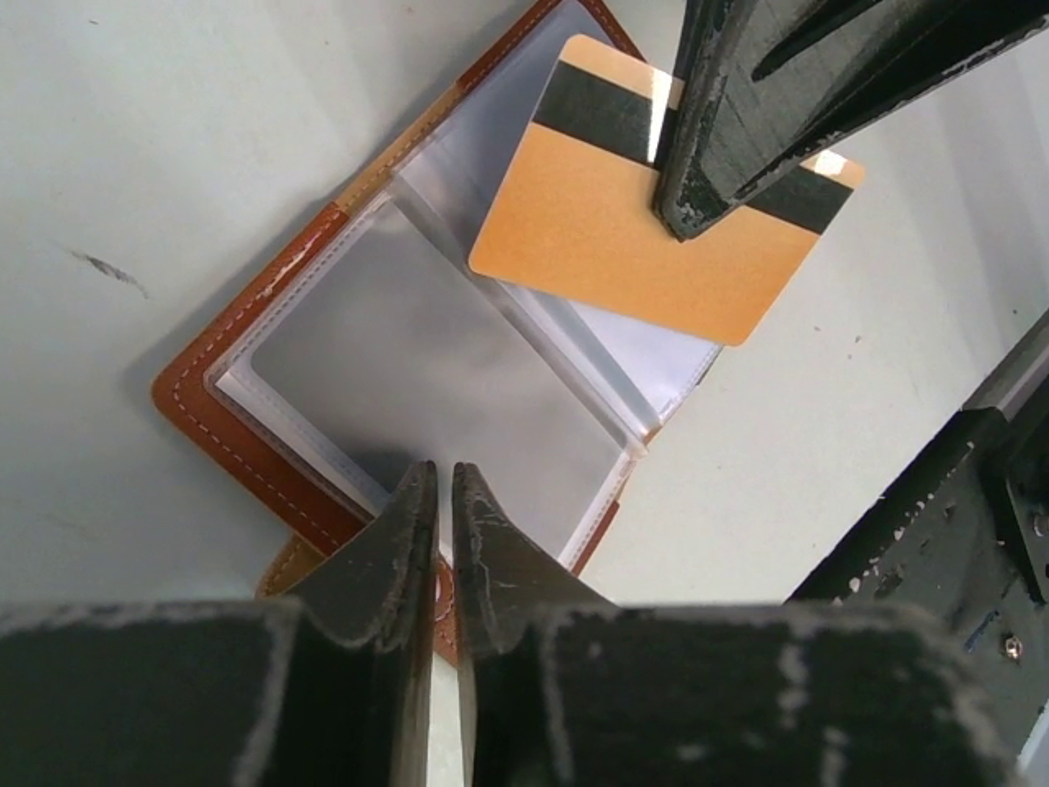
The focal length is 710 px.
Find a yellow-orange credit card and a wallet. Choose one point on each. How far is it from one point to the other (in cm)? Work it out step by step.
Yellow-orange credit card: at (576, 241), depth ≈ 16.2 cm
Wallet: at (382, 361), depth ≈ 15.4 cm
Gap in the image plane ≈ 5.2 cm
Depth gap = 16.2 - 15.4 = 0.8 cm
Total distance = √(gap in the image plane² + depth gap²) = √(5.2² + 0.8²) = 5.3 cm
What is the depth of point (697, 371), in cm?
19.4
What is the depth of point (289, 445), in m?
0.14
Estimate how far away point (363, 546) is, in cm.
9.8
